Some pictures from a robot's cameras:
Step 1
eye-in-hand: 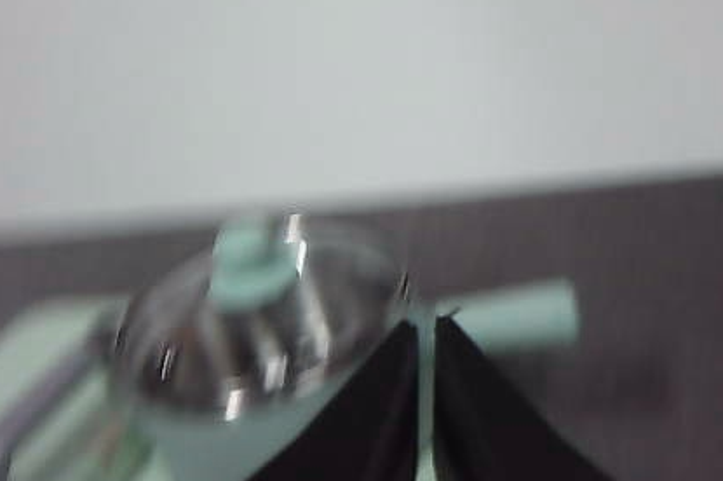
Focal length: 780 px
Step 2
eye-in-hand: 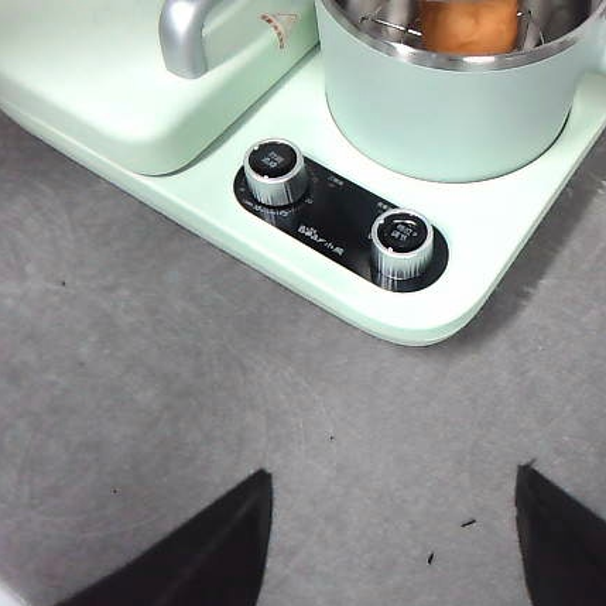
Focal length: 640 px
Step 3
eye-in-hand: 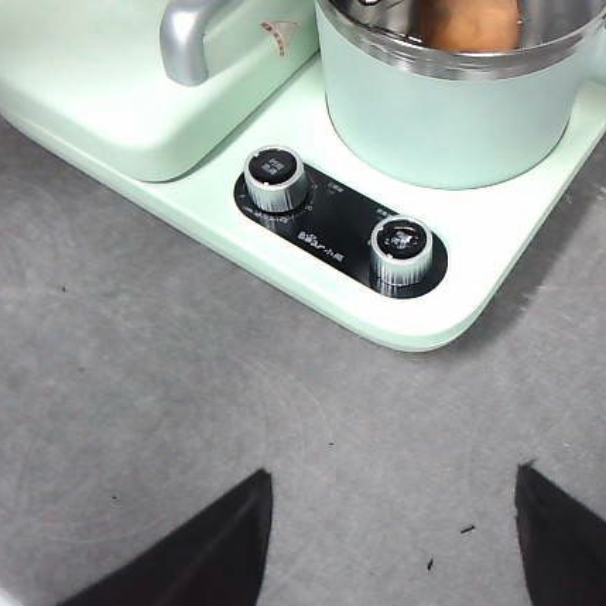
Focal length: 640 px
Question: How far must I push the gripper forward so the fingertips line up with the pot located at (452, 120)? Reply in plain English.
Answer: The approach-axis offset between the TCP and the pot located at (452, 120) is 0.240m.

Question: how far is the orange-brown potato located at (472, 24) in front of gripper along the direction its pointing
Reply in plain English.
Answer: Along the gripper's pointing direction, the orange-brown potato located at (472, 24) lies ahead of the fingertips by 0.260m.

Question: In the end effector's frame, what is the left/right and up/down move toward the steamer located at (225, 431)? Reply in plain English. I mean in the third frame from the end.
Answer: The planar move that aligns the end effector with the steamer located at (225, 431) is 0.087m left and 0.167m down.

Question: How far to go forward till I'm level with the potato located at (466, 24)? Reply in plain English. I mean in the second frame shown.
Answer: Ignoring sideways offset, the potato located at (466, 24) is ahead of the fingertips along the tool axis by 0.257m.

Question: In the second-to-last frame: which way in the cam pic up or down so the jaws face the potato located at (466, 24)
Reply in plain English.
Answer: The gripper, to aim squarely at the potato located at (466, 24), must move in the image up.

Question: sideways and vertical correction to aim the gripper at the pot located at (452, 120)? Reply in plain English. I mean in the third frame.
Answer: To line the gripper up with the pot located at (452, 120), it should move 0.030m right and 0.057m up.

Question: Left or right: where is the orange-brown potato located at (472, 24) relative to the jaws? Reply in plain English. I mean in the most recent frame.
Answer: The lateral correction needed for the orange-brown potato located at (472, 24) is to the right.

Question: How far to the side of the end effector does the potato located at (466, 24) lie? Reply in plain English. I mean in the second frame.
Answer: I need to move sideways to line up with the potato located at (466, 24), and the move is 0.037m right.

